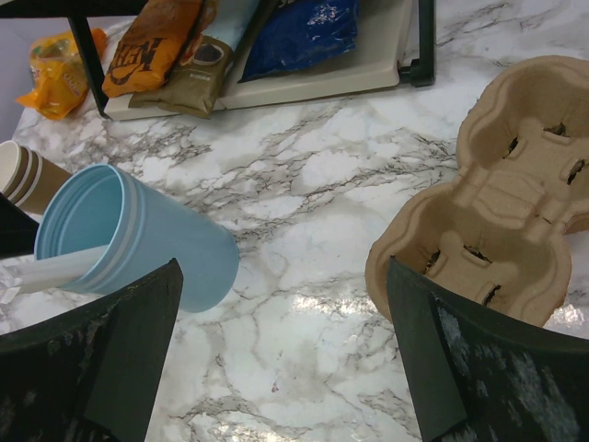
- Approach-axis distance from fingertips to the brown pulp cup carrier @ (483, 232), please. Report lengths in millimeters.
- Something like 69 millimeters.
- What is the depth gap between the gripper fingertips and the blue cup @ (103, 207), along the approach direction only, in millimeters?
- 154 millimeters more.
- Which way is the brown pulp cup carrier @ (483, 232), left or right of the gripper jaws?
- Right, no doubt.
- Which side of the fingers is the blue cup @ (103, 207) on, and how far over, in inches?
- Best guess: 7.0 inches to the left.
